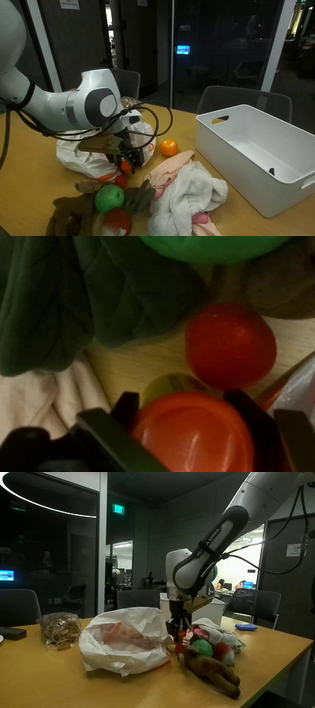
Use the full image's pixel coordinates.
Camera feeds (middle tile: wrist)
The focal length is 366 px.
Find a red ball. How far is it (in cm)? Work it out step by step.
Location: (229, 344)
Edges: (185, 350), (275, 341)
Apparent span = sqrt((275 - 185)^2 + (350 - 341)^2) = 90 px
True span ≈ 4.4 cm
Depth = focal length * true span / apparent span = 366 * 4.4 / 90 = 17.9 cm
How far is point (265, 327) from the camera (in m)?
0.179
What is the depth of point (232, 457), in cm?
12.4
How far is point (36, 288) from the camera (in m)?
0.164
